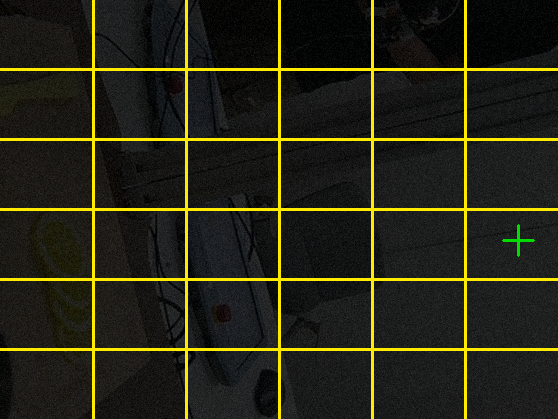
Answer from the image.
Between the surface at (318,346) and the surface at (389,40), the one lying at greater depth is the surface at (318,346).
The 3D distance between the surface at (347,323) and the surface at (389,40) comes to 5.1 ft.
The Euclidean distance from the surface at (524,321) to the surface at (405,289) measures 1.4 ft.
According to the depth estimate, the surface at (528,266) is 8.1 ft from the camera.
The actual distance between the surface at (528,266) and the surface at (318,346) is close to 2.8 ft.
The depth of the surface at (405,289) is 8.6 ft.
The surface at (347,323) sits 8.9 ft from the camera.
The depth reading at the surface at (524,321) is 8.3 ft.
